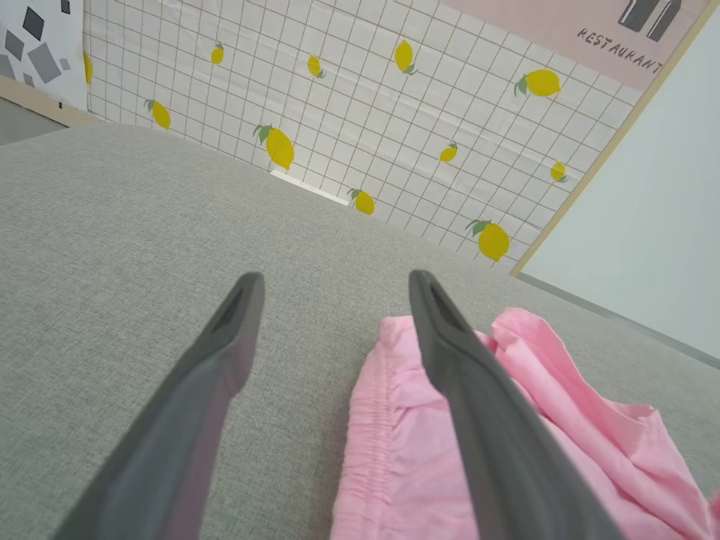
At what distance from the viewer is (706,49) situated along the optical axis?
76.8cm

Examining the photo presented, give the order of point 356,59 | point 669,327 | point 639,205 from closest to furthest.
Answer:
point 356,59 < point 639,205 < point 669,327

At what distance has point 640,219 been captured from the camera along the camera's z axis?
99.0 centimetres

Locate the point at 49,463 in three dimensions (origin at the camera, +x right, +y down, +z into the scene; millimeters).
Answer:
(-129, 82, 138)

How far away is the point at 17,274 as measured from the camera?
193 millimetres

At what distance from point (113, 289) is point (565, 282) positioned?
1.19 metres

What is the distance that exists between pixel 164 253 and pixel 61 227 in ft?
0.24

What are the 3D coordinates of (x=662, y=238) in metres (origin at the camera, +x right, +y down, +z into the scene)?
(0.790, -0.083, 1.009)

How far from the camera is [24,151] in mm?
297

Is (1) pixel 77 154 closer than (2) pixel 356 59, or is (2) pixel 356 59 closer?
(1) pixel 77 154

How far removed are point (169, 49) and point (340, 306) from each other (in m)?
0.90

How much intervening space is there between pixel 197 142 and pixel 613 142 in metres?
0.97

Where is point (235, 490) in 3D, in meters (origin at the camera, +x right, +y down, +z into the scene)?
(-0.056, 0.099, 0.160)

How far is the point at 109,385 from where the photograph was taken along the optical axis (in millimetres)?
169

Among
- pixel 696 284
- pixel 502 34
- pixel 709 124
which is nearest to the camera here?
pixel 502 34

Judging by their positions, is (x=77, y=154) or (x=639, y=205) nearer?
(x=77, y=154)

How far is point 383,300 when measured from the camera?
300 mm

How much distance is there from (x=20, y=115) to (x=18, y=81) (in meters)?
0.10

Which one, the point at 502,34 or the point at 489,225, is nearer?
the point at 502,34

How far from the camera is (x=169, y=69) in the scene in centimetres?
83.7

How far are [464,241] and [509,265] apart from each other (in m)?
0.13

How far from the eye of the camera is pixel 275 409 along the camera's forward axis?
19.5 centimetres

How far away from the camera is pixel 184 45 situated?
803 millimetres
